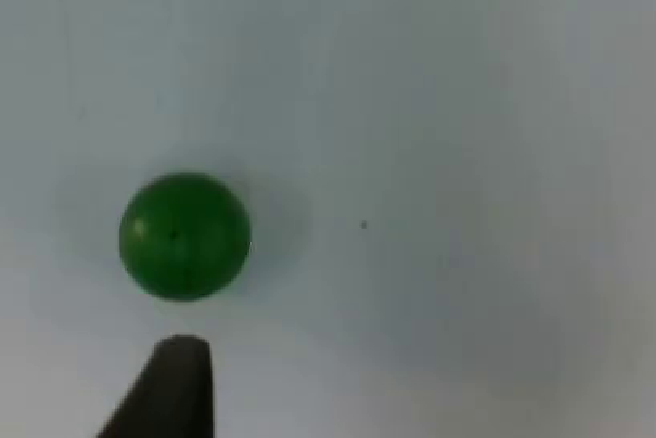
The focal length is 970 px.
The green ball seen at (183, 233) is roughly 44 millimeters across.
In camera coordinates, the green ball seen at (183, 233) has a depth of 318 millimeters.
